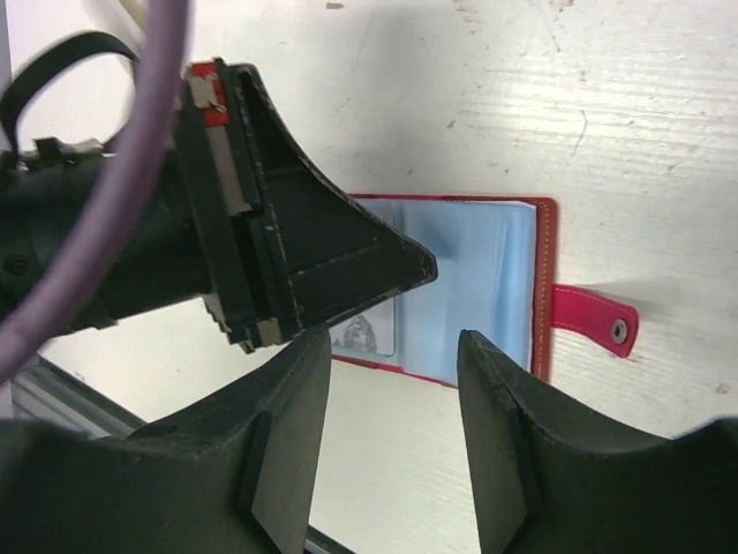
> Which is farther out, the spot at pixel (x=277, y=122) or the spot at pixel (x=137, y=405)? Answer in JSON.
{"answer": "spot at pixel (x=137, y=405)"}
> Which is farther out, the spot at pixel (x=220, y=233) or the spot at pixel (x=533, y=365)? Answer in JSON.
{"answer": "spot at pixel (x=533, y=365)"}
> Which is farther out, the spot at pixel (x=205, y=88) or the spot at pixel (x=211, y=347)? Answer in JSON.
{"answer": "spot at pixel (x=211, y=347)"}
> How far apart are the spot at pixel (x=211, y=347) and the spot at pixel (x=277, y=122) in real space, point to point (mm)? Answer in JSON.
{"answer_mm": 259}
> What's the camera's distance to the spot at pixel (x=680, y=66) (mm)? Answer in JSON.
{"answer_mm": 193}
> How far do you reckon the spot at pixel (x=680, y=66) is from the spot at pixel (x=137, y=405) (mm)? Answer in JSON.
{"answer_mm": 490}
